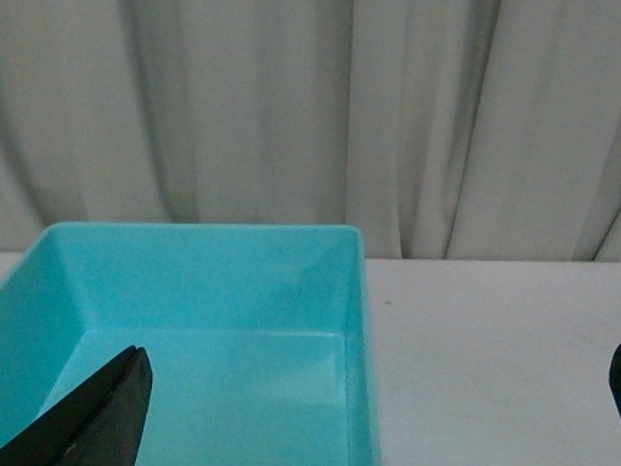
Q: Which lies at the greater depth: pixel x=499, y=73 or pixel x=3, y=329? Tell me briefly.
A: I'd go with pixel x=499, y=73.
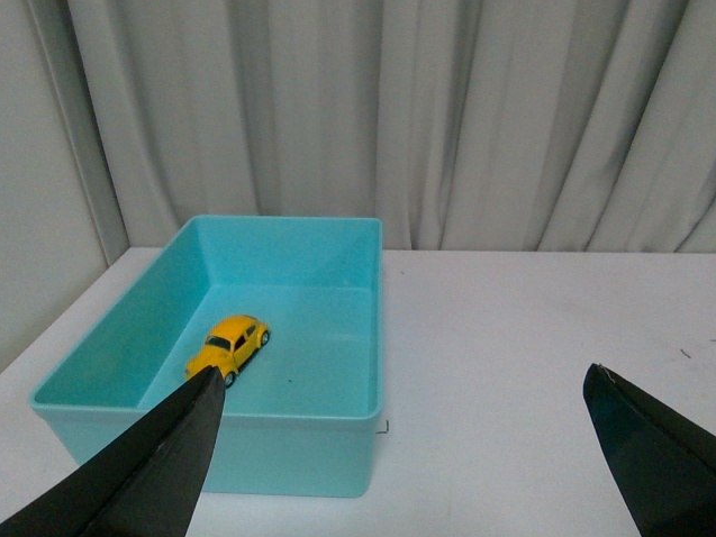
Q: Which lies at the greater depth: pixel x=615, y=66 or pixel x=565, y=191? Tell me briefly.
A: I'd go with pixel x=565, y=191.
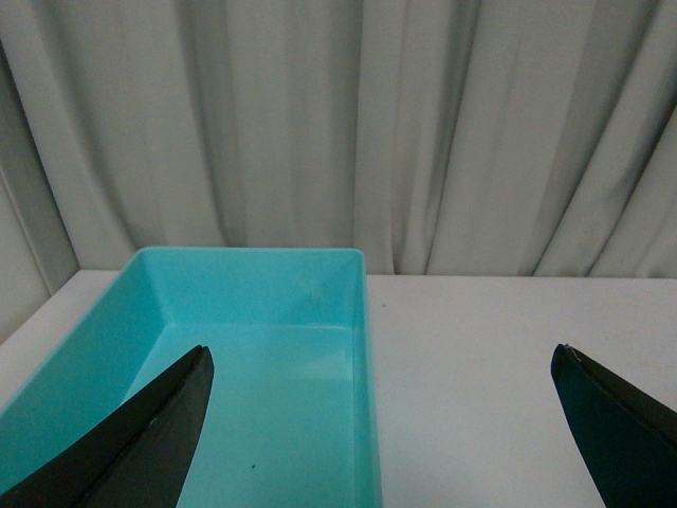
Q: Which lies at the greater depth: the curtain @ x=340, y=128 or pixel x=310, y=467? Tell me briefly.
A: I'd go with the curtain @ x=340, y=128.
